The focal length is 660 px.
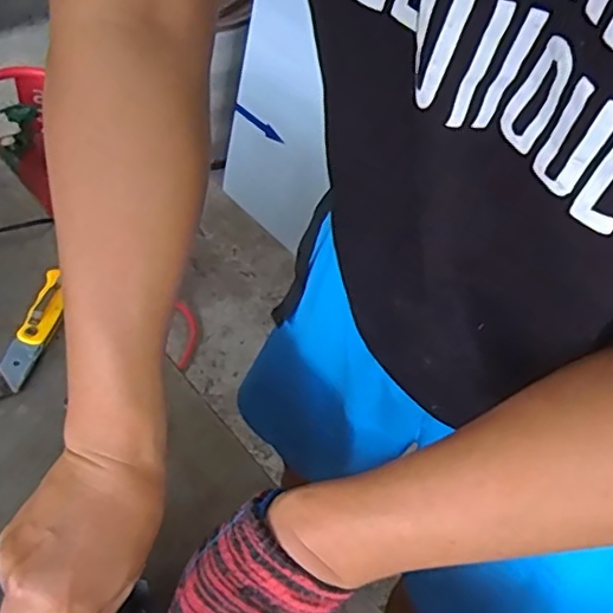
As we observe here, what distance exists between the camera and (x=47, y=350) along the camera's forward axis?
1.829 feet

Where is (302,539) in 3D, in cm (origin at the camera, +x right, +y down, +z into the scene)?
(-0.3, 12.1, 34.7)

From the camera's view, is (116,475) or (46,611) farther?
(116,475)

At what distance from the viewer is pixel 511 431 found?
30.8cm

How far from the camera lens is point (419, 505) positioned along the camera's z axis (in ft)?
1.04

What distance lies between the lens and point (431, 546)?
1.068 feet

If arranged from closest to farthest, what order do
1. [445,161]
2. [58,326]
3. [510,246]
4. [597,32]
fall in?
[597,32]
[445,161]
[510,246]
[58,326]

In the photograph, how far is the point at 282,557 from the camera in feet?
1.14

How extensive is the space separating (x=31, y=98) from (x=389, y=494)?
1.23m

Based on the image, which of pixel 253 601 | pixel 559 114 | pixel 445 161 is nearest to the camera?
pixel 559 114

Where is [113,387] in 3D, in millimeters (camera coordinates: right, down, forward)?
(-105, 44, 349)

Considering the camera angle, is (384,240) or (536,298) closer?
(536,298)

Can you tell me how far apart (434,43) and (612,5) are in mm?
57

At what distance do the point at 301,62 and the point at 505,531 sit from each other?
1.51 meters

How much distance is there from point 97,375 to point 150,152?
0.12 metres

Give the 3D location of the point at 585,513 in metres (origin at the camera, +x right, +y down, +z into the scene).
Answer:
(0.114, 0.085, 0.287)

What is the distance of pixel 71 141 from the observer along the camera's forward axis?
31.8 centimetres

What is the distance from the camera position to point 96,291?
34.2 centimetres

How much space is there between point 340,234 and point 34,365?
0.29 meters

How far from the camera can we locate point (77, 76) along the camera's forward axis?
0.994 feet

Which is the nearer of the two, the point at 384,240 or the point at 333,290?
the point at 384,240

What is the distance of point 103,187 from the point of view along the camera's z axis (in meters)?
0.33

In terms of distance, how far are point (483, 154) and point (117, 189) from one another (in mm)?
178
